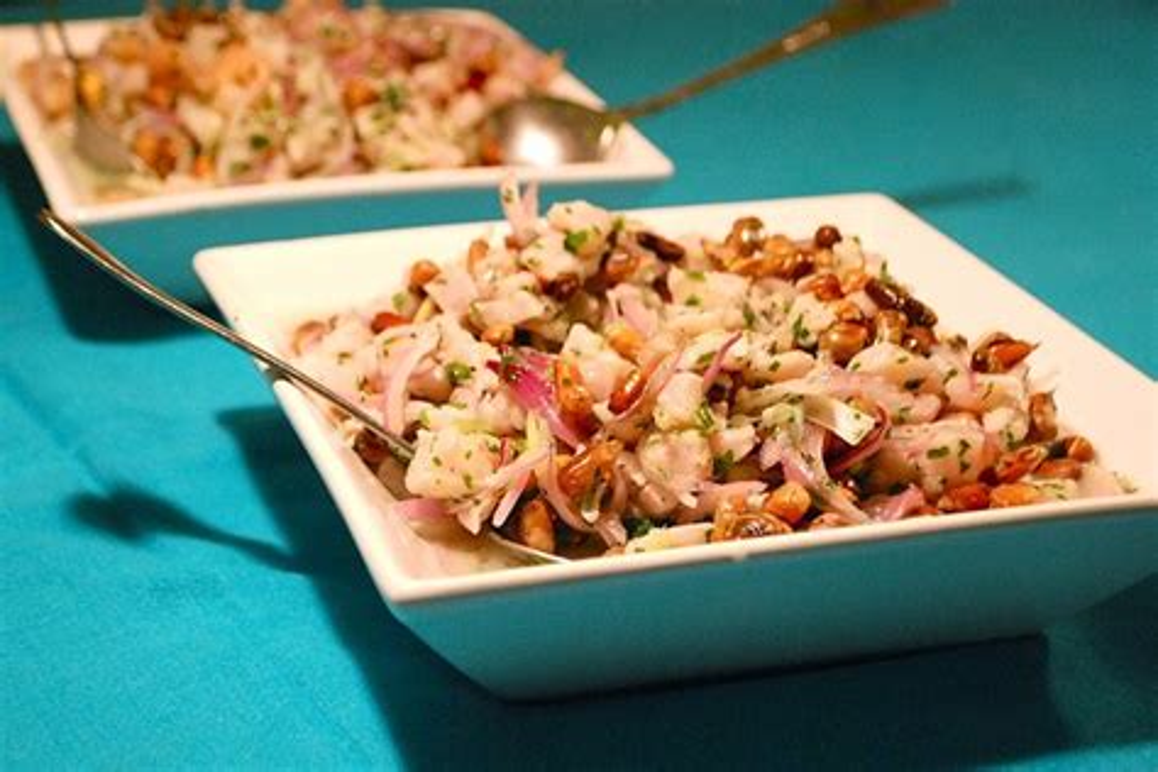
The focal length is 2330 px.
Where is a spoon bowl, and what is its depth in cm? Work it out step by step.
Position in the image: (548, 133)
Opposite edges: (482, 135), (619, 128)
Apparent size = sqrt((619 - 482)**2 + (135 - 128)**2) = 137 px
Actual size ~ 5.4 cm
Distance = focal length * actual size / apparent size = 2330 * 5.4 / 137 = 91.8 cm
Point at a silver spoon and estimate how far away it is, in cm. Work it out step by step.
Position in the image: (255, 353)
Opposite edges: (40, 216), (563, 558)
Apparent size = sqrt((563 - 40)**2 + (558 - 216)**2) = 625 px
Actual size ~ 17.5 cm
Distance = focal length * actual size / apparent size = 2330 * 17.5 / 625 = 65.2 cm
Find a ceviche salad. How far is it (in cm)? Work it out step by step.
Position in the image: (685, 389)
Opposite edges: (289, 345), (1088, 448)
Apparent size = sqrt((1088 - 289)**2 + (448 - 345)**2) = 806 px
Actual size ~ 22.6 cm
Distance = focal length * actual size / apparent size = 2330 * 22.6 / 806 = 65.3 cm
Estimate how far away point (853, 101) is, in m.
1.156
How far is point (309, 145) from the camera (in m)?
0.861
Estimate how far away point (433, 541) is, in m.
0.625
